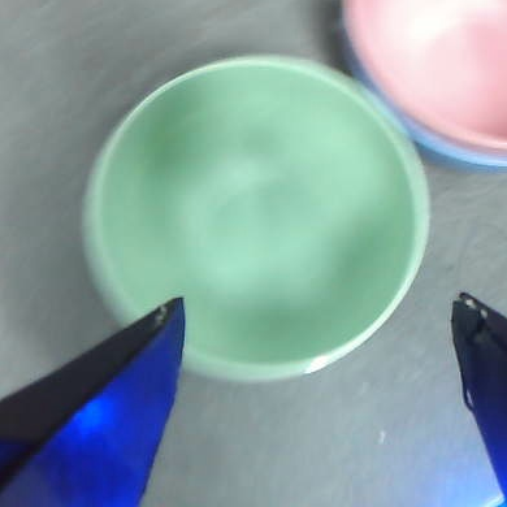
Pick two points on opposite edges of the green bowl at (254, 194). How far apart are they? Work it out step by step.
Real span ≈ 15.0 cm
Opposite edges: (146, 100), (363, 340)
Apparent span = √((363 − 146)² + (340 − 100)²) = 324 px
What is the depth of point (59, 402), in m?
0.072
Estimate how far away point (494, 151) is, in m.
0.284
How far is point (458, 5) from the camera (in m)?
0.362
